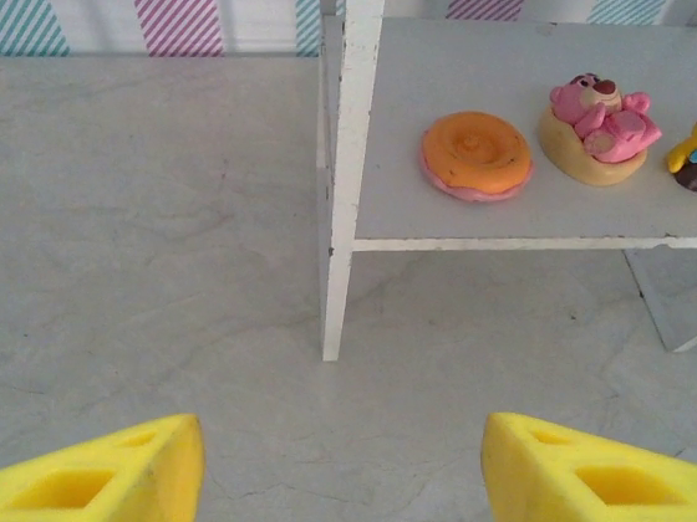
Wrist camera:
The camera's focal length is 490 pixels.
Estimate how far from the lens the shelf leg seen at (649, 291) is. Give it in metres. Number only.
0.427
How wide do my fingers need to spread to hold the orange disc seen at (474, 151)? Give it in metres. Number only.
0.057
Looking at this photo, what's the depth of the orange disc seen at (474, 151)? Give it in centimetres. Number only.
26.1
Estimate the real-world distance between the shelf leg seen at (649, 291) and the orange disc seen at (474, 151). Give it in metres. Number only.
0.275
